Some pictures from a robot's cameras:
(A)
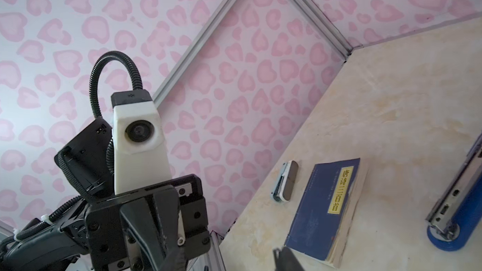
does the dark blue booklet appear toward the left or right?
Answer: right
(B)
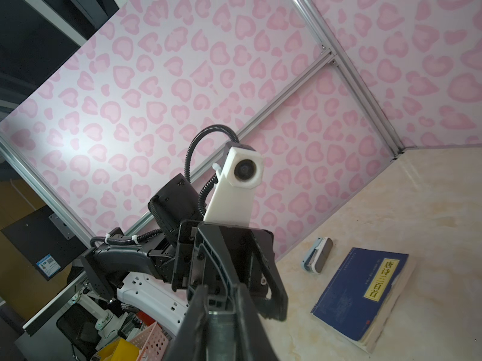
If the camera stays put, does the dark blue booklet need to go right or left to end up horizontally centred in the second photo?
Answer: left
